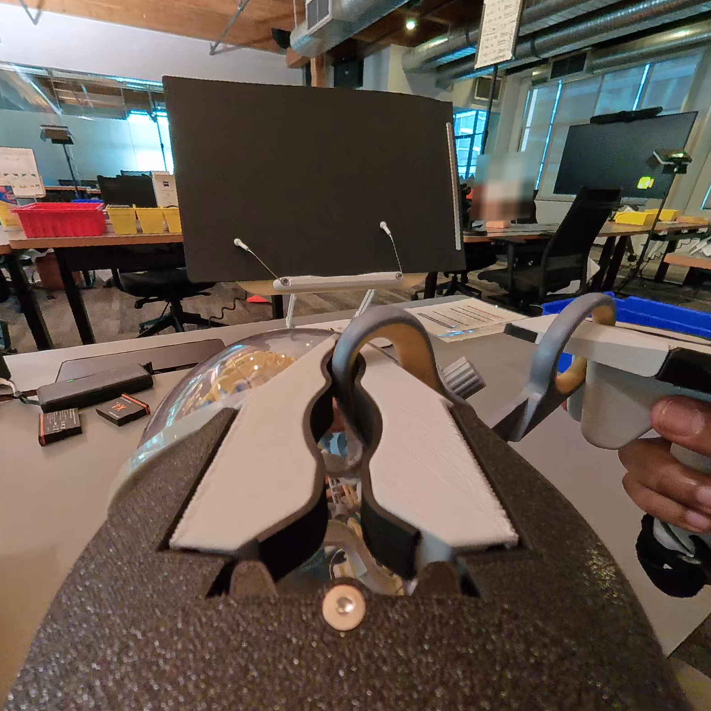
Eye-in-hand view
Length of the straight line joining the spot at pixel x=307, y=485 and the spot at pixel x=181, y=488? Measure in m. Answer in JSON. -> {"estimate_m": 0.025}
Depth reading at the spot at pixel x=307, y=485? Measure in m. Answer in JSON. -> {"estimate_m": 0.073}
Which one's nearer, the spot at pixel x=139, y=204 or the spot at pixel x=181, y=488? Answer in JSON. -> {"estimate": "spot at pixel x=181, y=488"}
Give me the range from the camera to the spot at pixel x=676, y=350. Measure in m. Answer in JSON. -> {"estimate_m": 0.155}
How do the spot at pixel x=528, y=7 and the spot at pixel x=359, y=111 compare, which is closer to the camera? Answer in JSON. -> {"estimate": "spot at pixel x=359, y=111"}
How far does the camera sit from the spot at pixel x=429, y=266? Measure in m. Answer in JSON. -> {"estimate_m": 0.648}
